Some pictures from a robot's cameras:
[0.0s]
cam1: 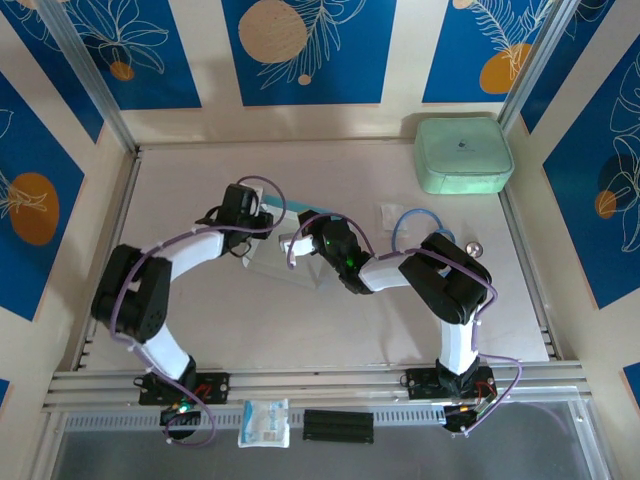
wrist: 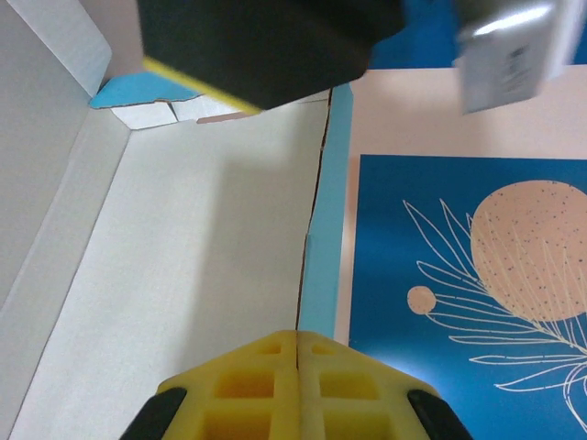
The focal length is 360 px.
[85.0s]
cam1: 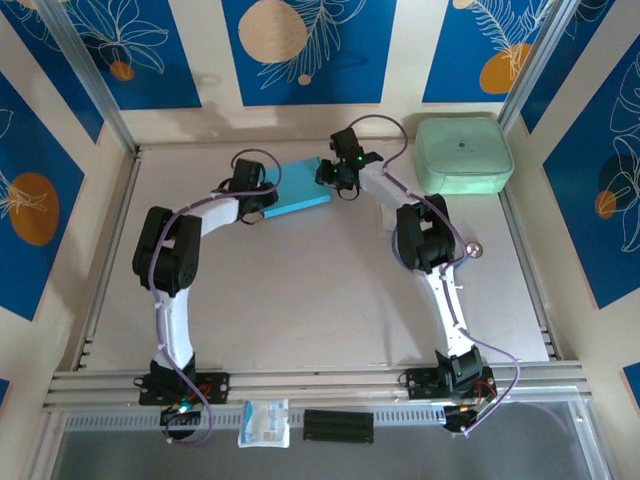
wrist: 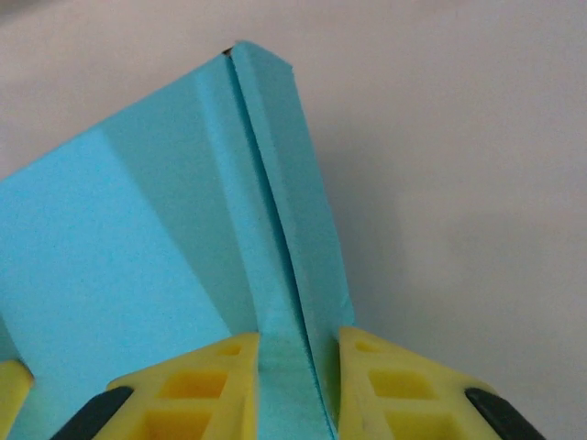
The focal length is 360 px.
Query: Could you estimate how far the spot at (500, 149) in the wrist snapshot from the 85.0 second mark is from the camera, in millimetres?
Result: 122
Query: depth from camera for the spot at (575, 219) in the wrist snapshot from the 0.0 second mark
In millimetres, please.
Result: 437
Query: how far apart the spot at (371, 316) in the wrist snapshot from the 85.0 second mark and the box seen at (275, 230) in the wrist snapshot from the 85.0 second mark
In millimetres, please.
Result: 71
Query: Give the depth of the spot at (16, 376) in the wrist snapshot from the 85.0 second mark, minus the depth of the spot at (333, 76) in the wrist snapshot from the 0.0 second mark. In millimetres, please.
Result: 64
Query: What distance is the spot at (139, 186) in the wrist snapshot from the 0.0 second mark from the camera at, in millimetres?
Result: 189
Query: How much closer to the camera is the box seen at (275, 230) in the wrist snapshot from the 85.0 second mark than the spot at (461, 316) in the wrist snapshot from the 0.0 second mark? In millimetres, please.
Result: 363
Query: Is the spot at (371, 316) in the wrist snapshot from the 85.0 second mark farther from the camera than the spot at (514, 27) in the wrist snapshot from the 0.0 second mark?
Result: Yes
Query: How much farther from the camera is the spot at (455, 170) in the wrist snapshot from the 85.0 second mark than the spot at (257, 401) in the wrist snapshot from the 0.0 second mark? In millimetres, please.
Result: 67
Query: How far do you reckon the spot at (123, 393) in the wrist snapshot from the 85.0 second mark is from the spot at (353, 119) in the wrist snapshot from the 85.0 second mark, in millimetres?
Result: 123
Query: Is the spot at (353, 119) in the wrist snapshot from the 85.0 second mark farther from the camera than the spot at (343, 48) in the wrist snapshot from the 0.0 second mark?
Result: Yes
